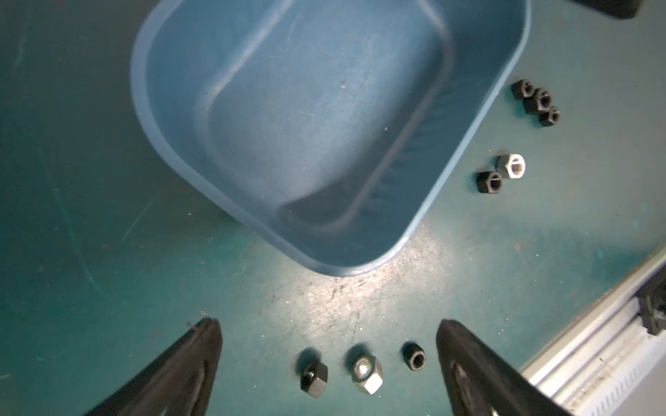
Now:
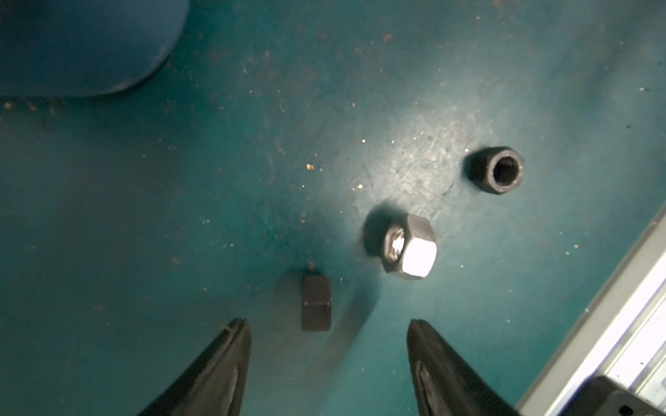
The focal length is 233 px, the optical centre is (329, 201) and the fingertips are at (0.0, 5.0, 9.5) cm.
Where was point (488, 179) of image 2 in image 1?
[410, 360]
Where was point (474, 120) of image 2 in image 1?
[421, 318]
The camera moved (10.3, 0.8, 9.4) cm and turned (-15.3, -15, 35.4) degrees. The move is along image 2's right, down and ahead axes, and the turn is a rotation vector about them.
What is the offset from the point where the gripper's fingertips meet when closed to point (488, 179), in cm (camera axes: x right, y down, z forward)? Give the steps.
Same point in image 1: (410, 360)
Lens distortion: small, but non-square pixels can throw off triangulation
Depth by eye ≈ 10.1 cm
Right of the camera = (x − centre x) × depth / focal length = (488 − 329) × 10.1 / 233 = 6.9 cm
Down from the camera = (y − centre y) × depth / focal length = (179 − 201) × 10.1 / 233 = -1.0 cm
Offset = (right, down, depth) − fingertips = (6.9, -1.0, 10.1) − (0.0, 5.0, 9.5) = (6.9, -6.0, 0.6) cm
Between the fingers? no
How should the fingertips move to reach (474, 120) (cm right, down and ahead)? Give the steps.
Same point in image 1: (421, 318)
Lens distortion: small, but non-square pixels can throw off triangulation
Depth by eye ≈ 10.5 cm
Right of the camera ≈ 6.5 cm
Down from the camera ≈ -3.4 cm
Offset = (right, down, depth) − fingertips = (6.5, -3.4, 10.5) − (0.0, 5.0, 9.5) = (6.5, -8.4, 1.0) cm
Between the fingers? no
